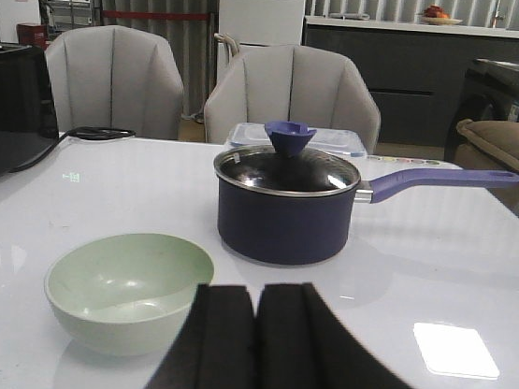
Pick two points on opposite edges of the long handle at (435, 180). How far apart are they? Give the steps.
Actual span ≈ 15.6 cm
Opposite edges: (371, 188), (510, 172)
Span in the image = √((510 - 371)² + (188 - 172)²) = 140 px
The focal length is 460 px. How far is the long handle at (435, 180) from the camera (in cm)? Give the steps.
Distance = focal length × actual span / span in the image = 460 × 15.6 / 140 = 51.3 cm
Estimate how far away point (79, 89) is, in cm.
151.8
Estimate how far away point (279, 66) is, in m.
1.346
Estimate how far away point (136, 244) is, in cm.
44.0
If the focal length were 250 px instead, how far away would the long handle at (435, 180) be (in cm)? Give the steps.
Distance = focal length × actual span / span in the image = 250 × 15.6 / 140 = 27.9 cm
